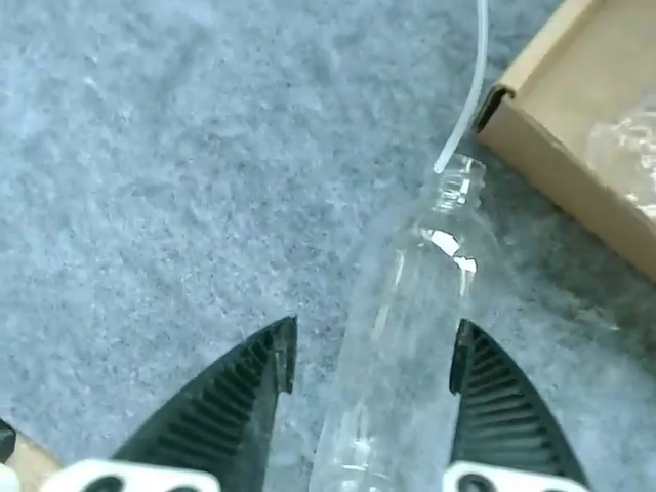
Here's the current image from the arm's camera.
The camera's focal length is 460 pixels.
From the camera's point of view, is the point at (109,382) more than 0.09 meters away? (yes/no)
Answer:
yes
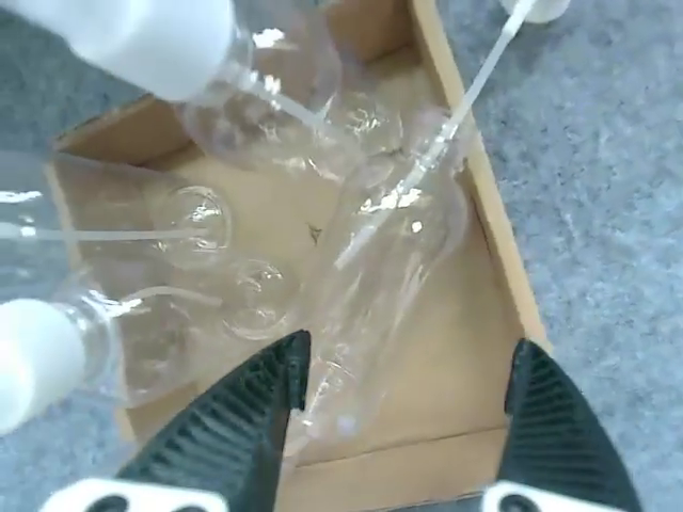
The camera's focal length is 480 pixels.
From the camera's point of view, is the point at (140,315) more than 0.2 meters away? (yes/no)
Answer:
no
